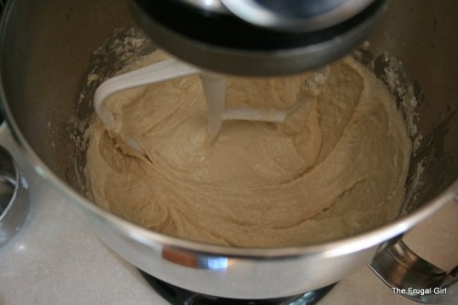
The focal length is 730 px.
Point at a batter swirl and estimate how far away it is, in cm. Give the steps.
Position in the image: (256, 159)
Edges: (86, 168), (408, 154)
Span in the image = √((408 − 86)² + (168 − 154)²) = 322 px
Actual span ≈ 19.5 cm
Depth = focal length × actual span / span in the image = 730 × 19.5 / 322 = 44.2 cm
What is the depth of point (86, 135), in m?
0.440
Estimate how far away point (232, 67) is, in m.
0.277
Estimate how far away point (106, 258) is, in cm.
41.0
